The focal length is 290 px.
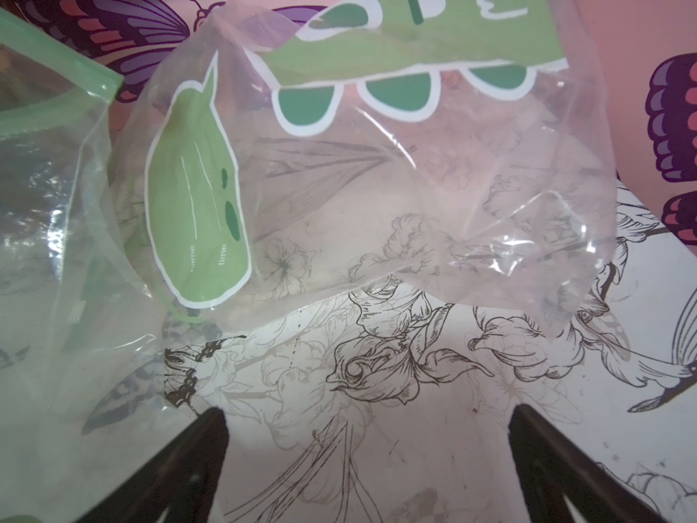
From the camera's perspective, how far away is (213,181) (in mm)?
130

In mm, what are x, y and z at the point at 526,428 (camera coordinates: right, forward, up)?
(53, 84, -46)

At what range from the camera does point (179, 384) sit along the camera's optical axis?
18.2cm

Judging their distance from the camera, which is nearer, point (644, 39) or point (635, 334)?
point (635, 334)

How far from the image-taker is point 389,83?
0.10 metres

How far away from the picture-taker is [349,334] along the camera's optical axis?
0.19 meters

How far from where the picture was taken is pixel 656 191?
0.24 metres

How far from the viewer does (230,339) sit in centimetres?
19.5

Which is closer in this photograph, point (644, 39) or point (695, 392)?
point (695, 392)

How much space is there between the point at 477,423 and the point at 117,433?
19.4 cm

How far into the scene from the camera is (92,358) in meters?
0.20

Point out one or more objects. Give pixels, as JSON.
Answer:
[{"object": "bag", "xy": [362, 180]}]

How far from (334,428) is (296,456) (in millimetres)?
22

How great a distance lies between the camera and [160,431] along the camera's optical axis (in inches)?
6.62

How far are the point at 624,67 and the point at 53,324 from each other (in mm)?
515

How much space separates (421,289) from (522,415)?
0.379 ft

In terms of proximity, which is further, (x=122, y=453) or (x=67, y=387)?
(x=67, y=387)

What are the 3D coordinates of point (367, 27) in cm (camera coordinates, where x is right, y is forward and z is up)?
(0.9, 13.5, 10.2)
